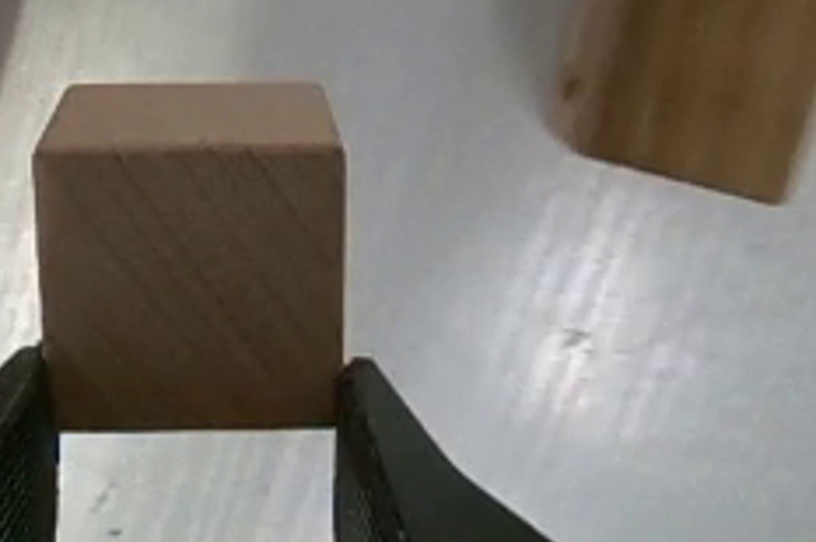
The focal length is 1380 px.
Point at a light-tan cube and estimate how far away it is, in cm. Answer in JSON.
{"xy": [187, 246], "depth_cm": 14.1}
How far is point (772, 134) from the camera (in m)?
0.19
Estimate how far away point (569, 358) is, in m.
0.24
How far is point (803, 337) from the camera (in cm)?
24.1
